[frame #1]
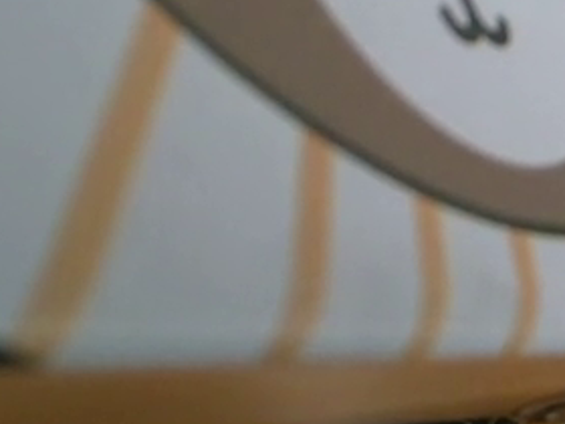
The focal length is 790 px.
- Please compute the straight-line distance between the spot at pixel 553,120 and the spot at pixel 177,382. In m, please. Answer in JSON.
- {"value_m": 0.029}
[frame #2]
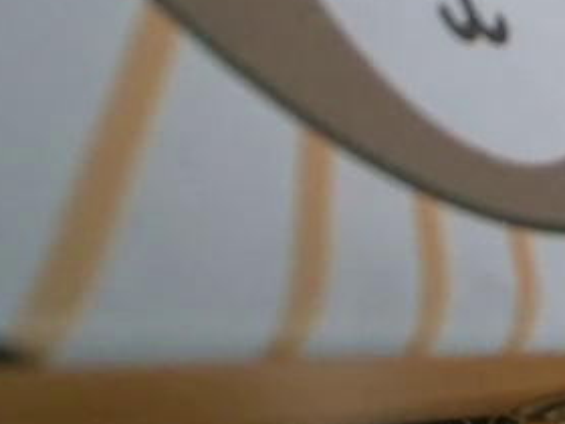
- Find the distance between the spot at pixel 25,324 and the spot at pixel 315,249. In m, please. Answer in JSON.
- {"value_m": 0.014}
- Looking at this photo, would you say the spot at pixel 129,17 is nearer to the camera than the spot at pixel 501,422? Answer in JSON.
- {"value": true}
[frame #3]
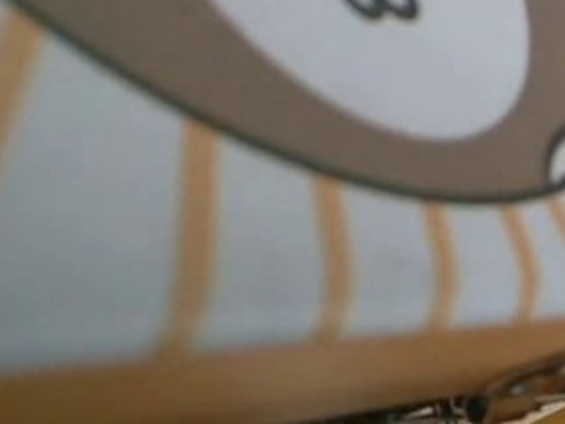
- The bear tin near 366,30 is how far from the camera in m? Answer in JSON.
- {"value_m": 0.047}
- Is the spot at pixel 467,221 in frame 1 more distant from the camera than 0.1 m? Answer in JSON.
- {"value": false}
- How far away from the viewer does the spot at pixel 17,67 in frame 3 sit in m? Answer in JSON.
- {"value_m": 0.037}
